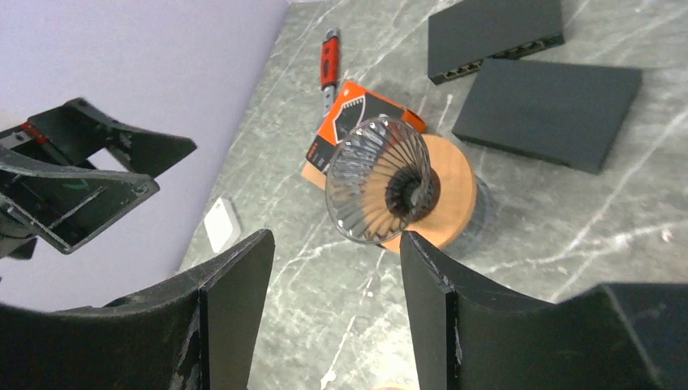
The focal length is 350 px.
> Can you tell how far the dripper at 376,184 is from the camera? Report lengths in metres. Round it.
0.35 metres
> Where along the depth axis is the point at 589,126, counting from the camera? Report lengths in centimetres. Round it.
33 centimetres
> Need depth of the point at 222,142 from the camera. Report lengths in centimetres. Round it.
82 centimetres
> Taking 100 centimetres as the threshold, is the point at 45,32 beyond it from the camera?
Nope
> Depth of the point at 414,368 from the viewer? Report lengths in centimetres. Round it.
41 centimetres
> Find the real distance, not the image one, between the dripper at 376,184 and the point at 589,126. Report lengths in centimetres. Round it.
21 centimetres
